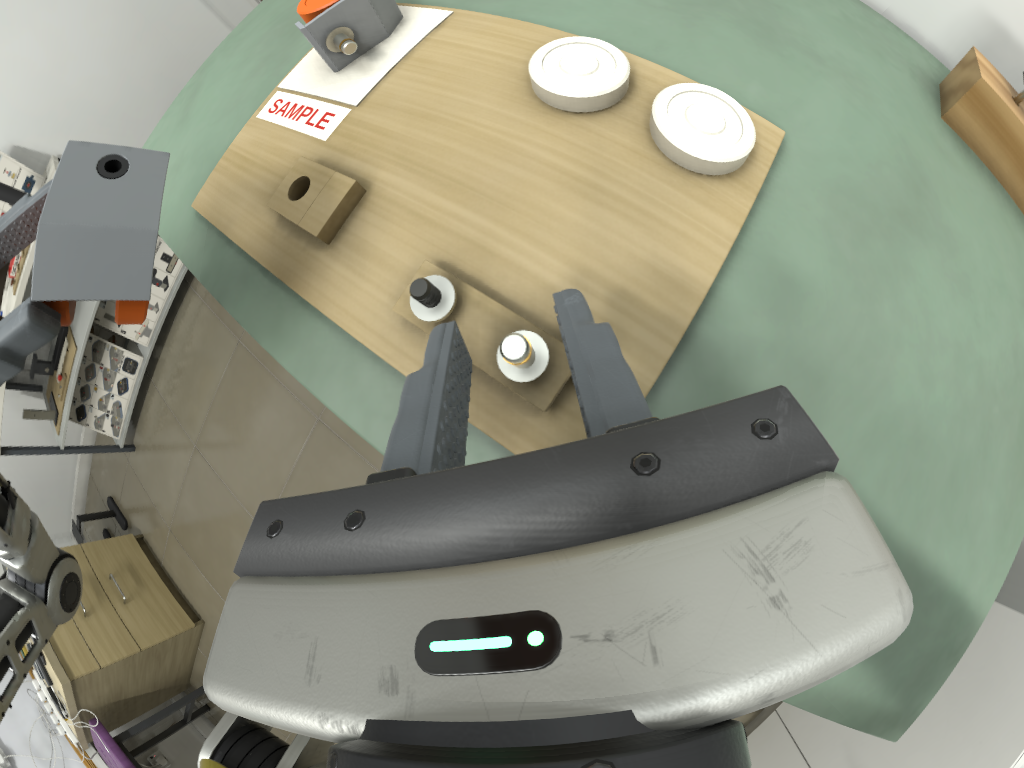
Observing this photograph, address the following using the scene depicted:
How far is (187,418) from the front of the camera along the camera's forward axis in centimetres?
119.2

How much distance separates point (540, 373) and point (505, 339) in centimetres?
2.7

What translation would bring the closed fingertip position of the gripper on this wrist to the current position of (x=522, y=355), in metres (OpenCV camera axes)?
(0.004, 0.010, -0.005)

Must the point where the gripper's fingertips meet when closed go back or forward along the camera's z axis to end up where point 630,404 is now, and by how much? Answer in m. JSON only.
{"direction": "back", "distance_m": 0.064}

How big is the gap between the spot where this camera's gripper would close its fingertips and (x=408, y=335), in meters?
0.073

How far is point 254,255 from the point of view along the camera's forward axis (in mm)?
227

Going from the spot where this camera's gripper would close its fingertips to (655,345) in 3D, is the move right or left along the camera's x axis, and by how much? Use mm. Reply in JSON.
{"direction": "right", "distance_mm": 68}

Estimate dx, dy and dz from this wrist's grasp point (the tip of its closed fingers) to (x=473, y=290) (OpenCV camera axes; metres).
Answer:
(-0.017, -0.023, 0.034)

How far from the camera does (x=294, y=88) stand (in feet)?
0.780

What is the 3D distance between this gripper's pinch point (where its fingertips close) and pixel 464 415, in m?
0.042

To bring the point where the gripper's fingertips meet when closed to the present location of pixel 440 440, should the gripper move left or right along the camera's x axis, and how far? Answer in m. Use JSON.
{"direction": "left", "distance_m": 0.018}

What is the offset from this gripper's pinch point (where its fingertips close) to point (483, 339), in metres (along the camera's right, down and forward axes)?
(-0.012, 0.001, 0.032)

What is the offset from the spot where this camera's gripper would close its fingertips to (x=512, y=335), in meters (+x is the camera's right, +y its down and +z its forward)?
(0.001, 0.003, -0.003)

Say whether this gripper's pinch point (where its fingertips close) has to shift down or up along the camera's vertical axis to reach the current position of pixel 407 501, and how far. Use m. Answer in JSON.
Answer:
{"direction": "down", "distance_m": 0.041}

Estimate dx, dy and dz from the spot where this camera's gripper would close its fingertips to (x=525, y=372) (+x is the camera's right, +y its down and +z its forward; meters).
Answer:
(0.006, 0.016, 0.018)

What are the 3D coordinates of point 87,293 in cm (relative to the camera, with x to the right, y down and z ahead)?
(-15.6, -3.3, 8.7)

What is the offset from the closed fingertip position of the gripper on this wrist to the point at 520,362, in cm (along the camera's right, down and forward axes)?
(0.4, 1.3, -0.1)

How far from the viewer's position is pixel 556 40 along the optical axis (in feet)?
0.611
